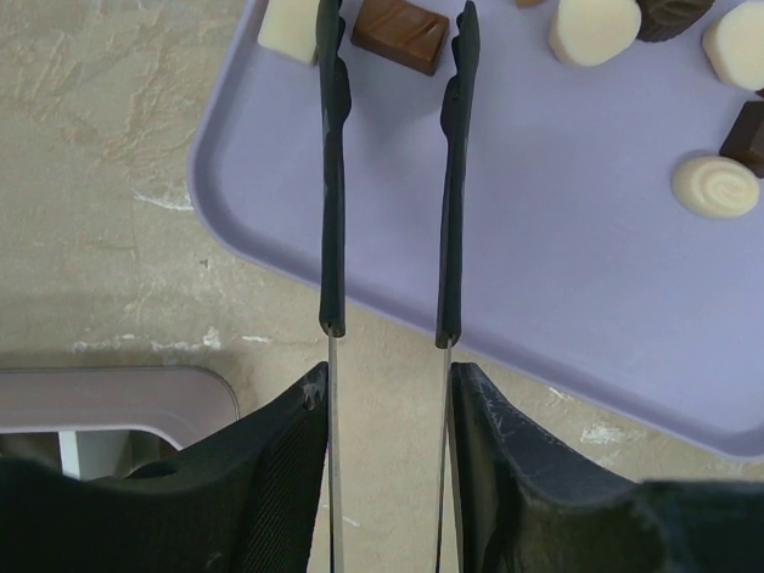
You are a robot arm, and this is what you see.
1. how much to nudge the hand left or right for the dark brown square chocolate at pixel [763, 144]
15.1 cm to the right.
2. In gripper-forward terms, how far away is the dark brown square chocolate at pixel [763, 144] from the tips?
11.3 cm.
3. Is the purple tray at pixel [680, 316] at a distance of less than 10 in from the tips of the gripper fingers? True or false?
True.
